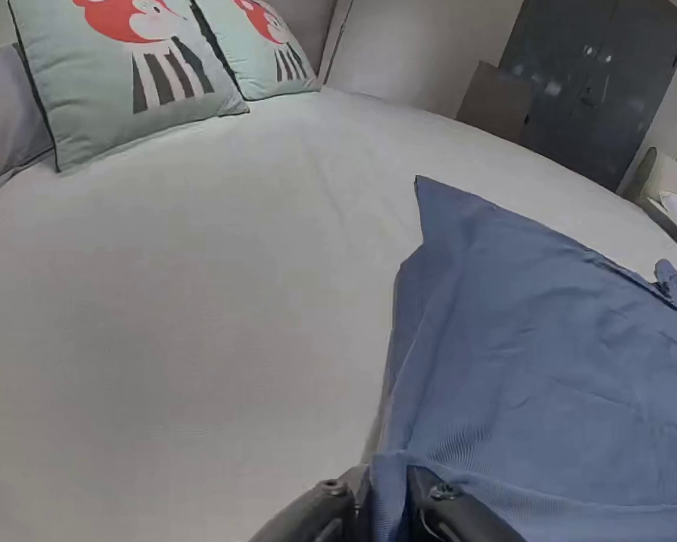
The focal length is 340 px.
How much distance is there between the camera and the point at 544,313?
0.251 m

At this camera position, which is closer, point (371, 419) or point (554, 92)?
point (371, 419)

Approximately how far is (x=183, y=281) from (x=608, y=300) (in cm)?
42.0

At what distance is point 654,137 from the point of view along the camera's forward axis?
1.973 m

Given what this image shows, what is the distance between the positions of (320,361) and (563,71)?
121.30 inches

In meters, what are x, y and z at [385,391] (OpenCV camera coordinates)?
(0.025, 0.067, 0.179)

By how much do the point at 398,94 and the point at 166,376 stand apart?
2.861 metres

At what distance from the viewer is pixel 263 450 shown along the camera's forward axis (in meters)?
0.143

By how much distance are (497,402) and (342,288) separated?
0.434 ft

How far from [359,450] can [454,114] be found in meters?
2.878

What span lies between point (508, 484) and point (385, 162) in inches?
18.48

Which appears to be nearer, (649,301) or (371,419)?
(371,419)

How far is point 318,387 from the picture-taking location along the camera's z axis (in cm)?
17.6

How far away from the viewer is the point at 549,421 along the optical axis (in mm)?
163

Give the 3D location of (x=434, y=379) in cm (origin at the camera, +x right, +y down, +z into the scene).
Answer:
(5.6, 6.4, 18.6)

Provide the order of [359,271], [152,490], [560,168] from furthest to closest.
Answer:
[560,168], [359,271], [152,490]

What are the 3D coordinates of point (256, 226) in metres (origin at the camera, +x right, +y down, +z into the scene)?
(-0.073, -0.040, 0.298)

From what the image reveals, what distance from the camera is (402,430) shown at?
15.2 centimetres

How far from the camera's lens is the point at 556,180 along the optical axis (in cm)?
80.4

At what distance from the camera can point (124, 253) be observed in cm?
24.3

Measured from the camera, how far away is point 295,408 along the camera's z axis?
0.537 ft

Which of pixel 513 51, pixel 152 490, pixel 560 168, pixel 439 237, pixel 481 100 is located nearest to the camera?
pixel 152 490

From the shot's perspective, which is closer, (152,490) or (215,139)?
(152,490)
